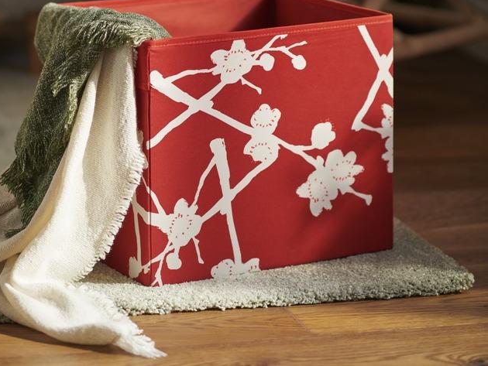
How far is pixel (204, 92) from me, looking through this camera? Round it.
2.2 m.
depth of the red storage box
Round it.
2.3 m.
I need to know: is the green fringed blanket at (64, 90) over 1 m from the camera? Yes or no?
Yes.
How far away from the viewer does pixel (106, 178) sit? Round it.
2.2 m.
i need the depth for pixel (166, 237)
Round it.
2.2 m.
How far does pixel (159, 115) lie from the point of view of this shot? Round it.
2.2 m.
